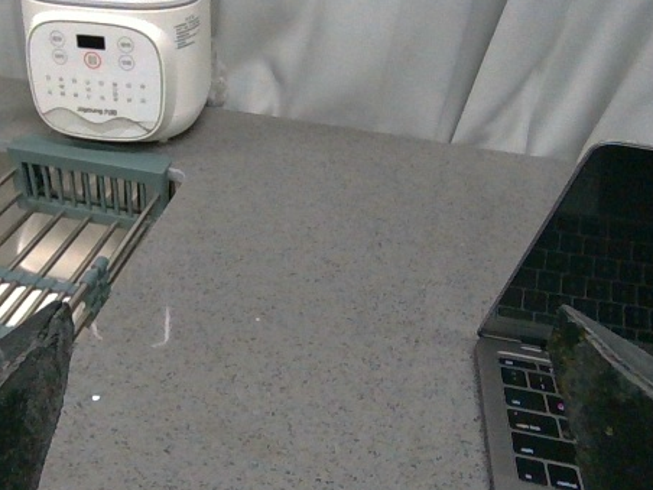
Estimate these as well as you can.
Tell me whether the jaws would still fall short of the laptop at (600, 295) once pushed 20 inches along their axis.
No
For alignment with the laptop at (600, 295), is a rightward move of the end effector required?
Yes
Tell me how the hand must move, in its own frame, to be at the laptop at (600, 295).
9.0 inches to the right / 6.9 inches down / 9.1 inches forward
